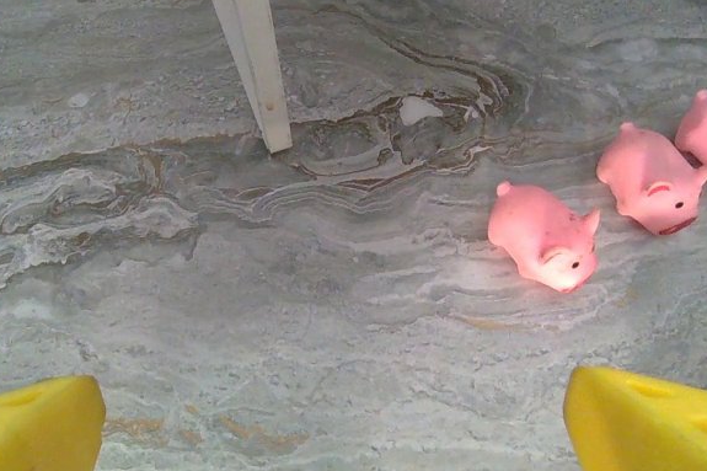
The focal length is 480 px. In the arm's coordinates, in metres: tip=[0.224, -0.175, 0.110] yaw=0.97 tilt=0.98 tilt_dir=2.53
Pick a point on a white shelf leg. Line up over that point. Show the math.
White shelf leg: pixel (245, 6)
Where the gripper would land: (328, 445)
Gap right in the image: about -0.029 m
Gap up in the image: about 0.131 m
Image right, in the arm's axes = (cos(yaw), sin(yaw)) = (cos(0.97), sin(0.97)) = (0.565, 0.825)
Image up, in the arm's axes = (-sin(yaw), cos(yaw)) = (-0.825, 0.565)
Move = gap right * image right + gap up * image up = -0.029 * (0.565, 0.825) + 0.131 * (-0.825, 0.565) = (-0.124, 0.050) m
New position = tip + move = (0.224, -0.175) + (-0.124, 0.050) = (0.100, -0.125) m
Length of the move = sqrt((-0.124)^2 + 0.050^2) = 0.134 m
Already lined up (within 0.02 m)? 0.134 >= 0.02, so no
